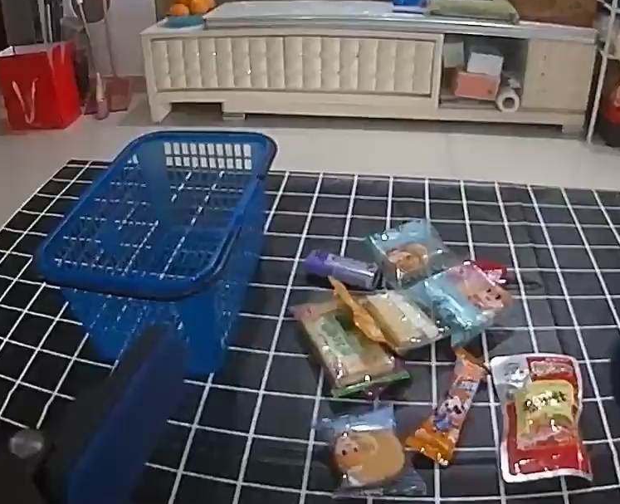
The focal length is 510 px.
Question: What is the Euclidean distance between point (x=164, y=336) and the empty blue plastic basket located at (x=159, y=237)? Reply in plain English.
Answer: The actual distance between point (x=164, y=336) and the empty blue plastic basket located at (x=159, y=237) is close to 54.2 centimetres.

Question: Locate an orange stick pack with one point.
Answer: (x=450, y=412)

Question: Give a pixel on the red sauce pouch, and its distance along the optical axis in cm.
Answer: (x=541, y=416), 36.8 centimetres

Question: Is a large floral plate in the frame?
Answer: no

